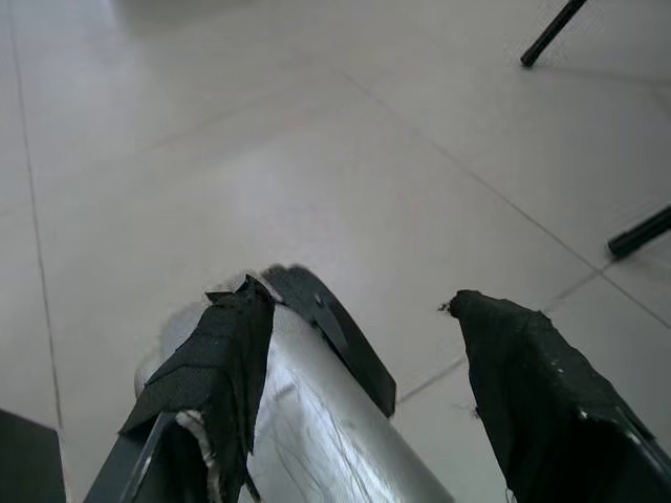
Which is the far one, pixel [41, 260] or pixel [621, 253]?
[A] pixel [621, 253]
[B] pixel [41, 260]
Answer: B
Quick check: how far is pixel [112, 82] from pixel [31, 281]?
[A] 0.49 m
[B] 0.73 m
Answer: A
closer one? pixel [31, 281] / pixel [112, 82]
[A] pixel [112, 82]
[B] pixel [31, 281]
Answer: B
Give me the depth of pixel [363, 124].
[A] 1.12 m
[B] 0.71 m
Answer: B
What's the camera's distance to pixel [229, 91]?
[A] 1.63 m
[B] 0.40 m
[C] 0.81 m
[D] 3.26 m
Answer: C
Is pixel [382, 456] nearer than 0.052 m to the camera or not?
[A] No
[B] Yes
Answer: A
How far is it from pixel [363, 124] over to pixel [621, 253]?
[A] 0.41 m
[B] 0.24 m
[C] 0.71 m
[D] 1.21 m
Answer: A
